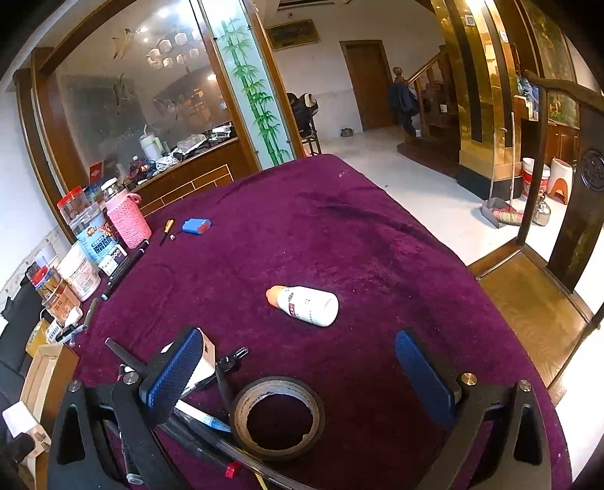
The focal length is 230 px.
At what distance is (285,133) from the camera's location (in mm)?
1240

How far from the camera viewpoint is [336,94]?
3.786 m

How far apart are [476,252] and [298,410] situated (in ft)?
4.905

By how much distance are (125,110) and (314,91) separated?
365.2 cm

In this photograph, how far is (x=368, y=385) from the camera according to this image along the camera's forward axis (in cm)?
13.4

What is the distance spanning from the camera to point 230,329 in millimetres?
212

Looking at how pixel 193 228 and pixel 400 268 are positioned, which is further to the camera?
pixel 193 228

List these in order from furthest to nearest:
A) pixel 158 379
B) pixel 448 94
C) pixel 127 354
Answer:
pixel 448 94 → pixel 127 354 → pixel 158 379

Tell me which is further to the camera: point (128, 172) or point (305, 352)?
point (128, 172)

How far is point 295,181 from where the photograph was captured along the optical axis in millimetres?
496

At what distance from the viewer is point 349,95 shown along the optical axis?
3.829 metres

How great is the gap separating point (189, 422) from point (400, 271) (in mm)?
222

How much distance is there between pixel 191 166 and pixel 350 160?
2361 millimetres

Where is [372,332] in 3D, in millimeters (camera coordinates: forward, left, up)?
(169, -56, -68)

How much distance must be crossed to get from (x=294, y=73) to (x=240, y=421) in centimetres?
466.5

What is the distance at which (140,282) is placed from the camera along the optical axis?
0.341 m

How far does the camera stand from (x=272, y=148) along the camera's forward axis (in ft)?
4.189

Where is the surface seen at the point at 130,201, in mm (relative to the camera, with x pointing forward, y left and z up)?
(450, 415, 113)

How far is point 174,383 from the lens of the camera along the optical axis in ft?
0.226

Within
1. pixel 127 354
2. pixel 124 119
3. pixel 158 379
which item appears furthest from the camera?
pixel 124 119

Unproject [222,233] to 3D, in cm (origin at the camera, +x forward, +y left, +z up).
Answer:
(39.0, 13.8, 2.1)

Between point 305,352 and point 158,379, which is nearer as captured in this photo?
point 158,379

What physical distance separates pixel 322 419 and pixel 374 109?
5.107 metres
